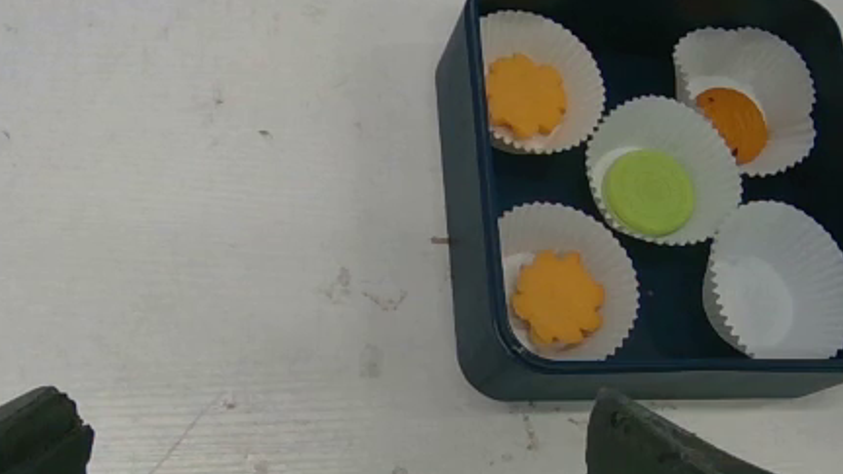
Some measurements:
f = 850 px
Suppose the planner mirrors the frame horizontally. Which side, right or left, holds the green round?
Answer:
left
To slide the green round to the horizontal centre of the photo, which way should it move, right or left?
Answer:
left
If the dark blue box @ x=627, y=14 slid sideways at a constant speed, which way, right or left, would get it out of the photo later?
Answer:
left
